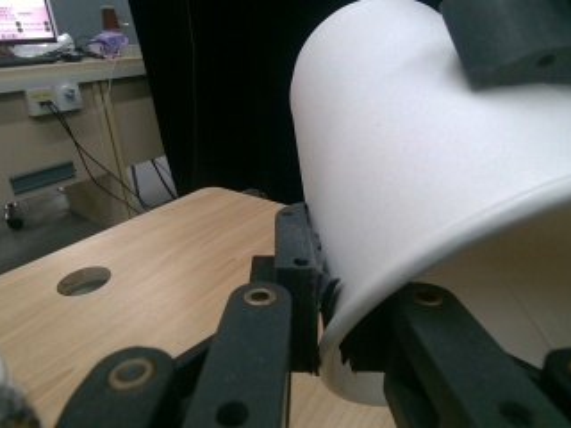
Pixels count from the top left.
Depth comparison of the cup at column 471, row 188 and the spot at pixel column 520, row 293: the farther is the spot at pixel column 520, row 293.
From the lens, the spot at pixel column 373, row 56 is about 10.0 centimetres away.
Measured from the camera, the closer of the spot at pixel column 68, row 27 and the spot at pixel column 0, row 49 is the spot at pixel column 0, row 49.
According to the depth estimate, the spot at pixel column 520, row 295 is 14.2 centimetres from the camera.
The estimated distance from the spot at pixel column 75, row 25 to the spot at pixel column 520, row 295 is 204.7 centimetres.
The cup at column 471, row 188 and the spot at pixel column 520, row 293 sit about 10.5 centimetres from each other.
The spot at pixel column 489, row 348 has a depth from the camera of 5.9 centimetres.
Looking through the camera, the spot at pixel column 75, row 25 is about 169.2 centimetres away.
